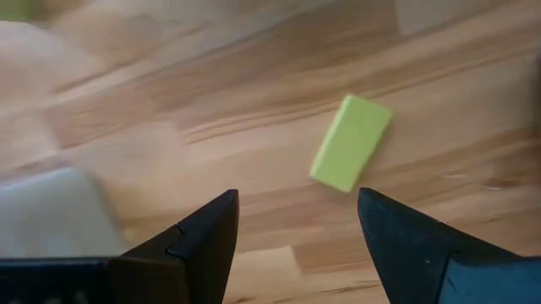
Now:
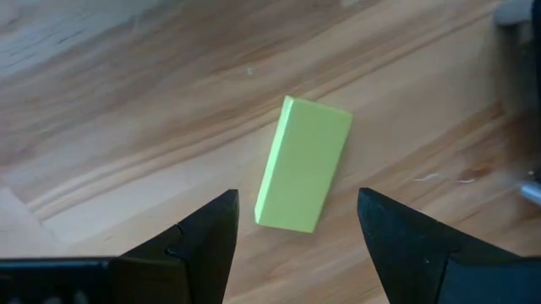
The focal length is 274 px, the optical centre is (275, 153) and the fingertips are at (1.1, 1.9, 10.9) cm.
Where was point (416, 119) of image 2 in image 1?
[450, 126]
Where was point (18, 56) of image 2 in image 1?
[193, 47]
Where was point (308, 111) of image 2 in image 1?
[360, 106]
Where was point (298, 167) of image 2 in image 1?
[346, 144]
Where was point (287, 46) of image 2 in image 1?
[356, 58]
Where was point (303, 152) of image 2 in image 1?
[351, 135]
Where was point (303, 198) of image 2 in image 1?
[347, 167]
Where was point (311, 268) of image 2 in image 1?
[343, 224]
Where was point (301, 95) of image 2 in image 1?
[359, 94]
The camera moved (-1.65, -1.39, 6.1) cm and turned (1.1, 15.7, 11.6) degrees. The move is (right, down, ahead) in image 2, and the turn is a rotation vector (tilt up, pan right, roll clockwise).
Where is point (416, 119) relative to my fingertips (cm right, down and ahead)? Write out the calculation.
In image 1: (450, 126)
Lens distortion: small
Without the rotation = (450, 126) rotated by (-1.1, -15.7, -11.6) degrees = (351, 111)
Parallax in x = 351 - 416 = -65 px
Pixels from centre = 351 - 275 = 76 px
Depth = (focal length × move right - pixels from centre × move ahead) / parallax = (274 × (-1.65) - 76 × 6.1) / (-65) = (-452.1 - 463.6) / (-65) = -915.7 / (-65) = 14.1 cm
Right of the camera = (x - centre x) × depth / focal length = (416 - 275) × 14.1 / 274 = 7.3 cm
Down from the camera = (y - centre y) × depth / focal length = (119 - 153) × 14.1 / 274 = -1.7 cm
From the fingertips = (right, down, depth) - fingertips = (7.3, -1.7, 14.1) - (1.1, 1.9, 10.9) = (6.2, -3.6, 3.2) cm
Is that point where the fingertips would close? no
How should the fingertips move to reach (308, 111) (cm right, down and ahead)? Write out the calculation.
In image 1: (360, 106)
Lens distortion: small
Without the rotation = (360, 106) rotated by (-1.1, -15.7, -11.6) degrees = (273, 105)
Parallax in x = 273 - 308 = -35 px
Pixels from centre = 273 - 275 = -2 px
Depth = (focal length × move right - pixels from centre × move ahead) / parallax = (274 × (-1.65) - (-2) × 6.1) / (-35) = (-452.1 - (-12.2)) / (-35) = -439.9 / (-35) = 12.6 cm
Right of the camera = (x - centre x) × depth / focal length = (308 - 275) × 12.6 / 274 = 1.5 cm
Down from the camera = (y - centre y) × depth / focal length = (111 - 153) × 12.6 / 274 = -1.9 cm
From the fingertips = (right, down, depth) - fingertips = (1.5, -1.9, 12.6) - (1.1, 1.9, 10.9) = (0.4, -3.8, 1.7) cm
Is that point where the fingertips would close? no
